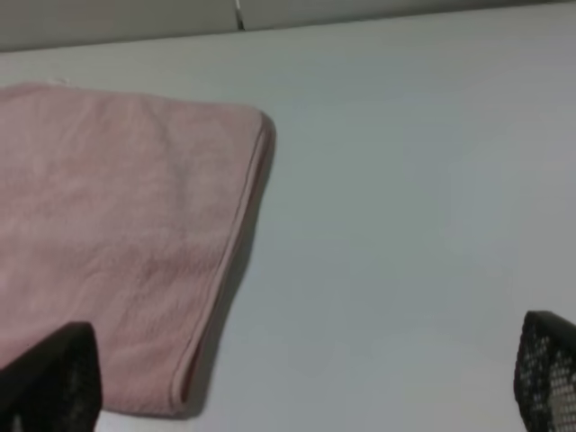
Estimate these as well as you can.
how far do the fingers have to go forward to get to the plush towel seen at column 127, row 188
The plush towel seen at column 127, row 188: 36.9 cm.
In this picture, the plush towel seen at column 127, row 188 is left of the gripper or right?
Should be left.
